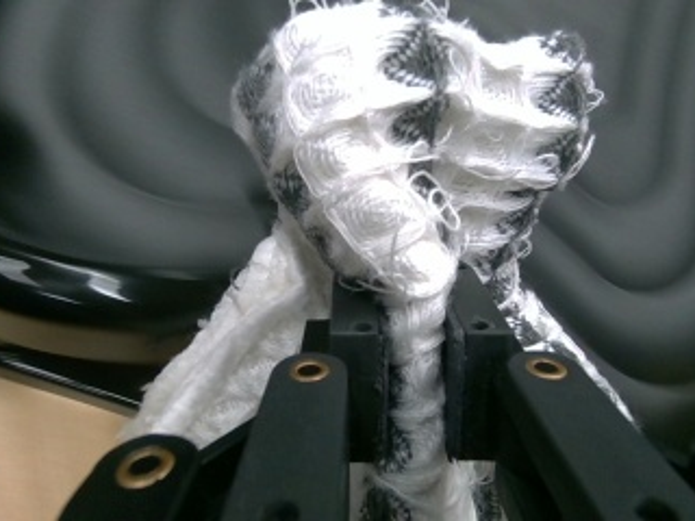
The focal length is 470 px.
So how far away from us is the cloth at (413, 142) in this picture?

8.5 cm.

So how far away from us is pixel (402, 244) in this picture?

8.2 cm.

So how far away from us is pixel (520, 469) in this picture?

6.9 cm.

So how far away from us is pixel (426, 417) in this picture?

8.5 cm.

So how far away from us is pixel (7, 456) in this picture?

16.8 cm.

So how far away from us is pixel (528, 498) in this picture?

6.6 cm.

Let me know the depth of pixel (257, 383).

9.9 cm.

